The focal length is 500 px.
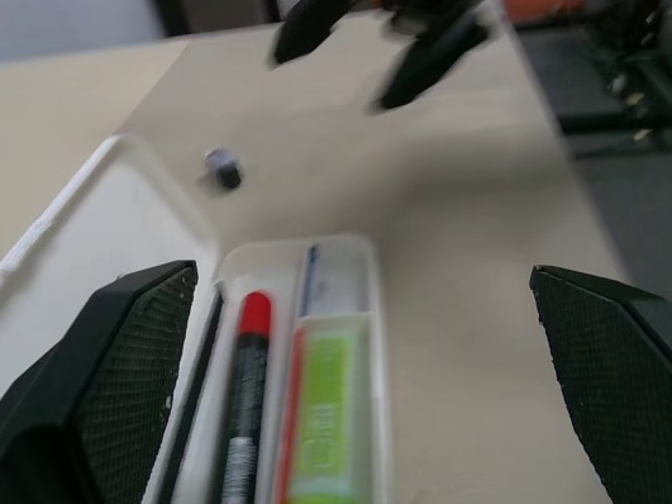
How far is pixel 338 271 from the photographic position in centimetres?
27.4

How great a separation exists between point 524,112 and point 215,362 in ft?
0.97

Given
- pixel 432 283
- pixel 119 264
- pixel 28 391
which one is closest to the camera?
pixel 28 391

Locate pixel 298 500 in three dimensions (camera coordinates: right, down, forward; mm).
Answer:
(-13, 86, 171)

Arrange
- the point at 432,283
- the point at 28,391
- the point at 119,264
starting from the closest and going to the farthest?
the point at 28,391
the point at 119,264
the point at 432,283

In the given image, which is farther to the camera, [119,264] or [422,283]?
[422,283]

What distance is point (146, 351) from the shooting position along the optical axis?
76 millimetres

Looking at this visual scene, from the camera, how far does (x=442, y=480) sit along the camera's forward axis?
18.7 cm

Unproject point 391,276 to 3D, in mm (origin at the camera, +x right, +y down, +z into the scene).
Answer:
(29, 13, 270)

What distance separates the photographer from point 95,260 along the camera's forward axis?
0.662 feet

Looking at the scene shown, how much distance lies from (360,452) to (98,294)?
137 millimetres

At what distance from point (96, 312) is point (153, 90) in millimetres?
524

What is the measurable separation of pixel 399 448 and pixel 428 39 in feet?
0.61

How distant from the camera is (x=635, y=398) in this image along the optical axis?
70 mm

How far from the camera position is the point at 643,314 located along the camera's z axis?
0.234 ft

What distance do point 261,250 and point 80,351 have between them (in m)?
0.22

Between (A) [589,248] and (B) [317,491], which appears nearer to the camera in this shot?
(B) [317,491]

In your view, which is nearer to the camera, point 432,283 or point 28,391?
point 28,391

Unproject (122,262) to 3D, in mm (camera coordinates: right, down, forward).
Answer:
(-93, 5, 215)

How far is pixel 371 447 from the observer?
189mm

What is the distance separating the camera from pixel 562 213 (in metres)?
0.29

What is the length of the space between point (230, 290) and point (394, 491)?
0.443 ft

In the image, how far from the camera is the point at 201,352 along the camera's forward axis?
0.762 ft
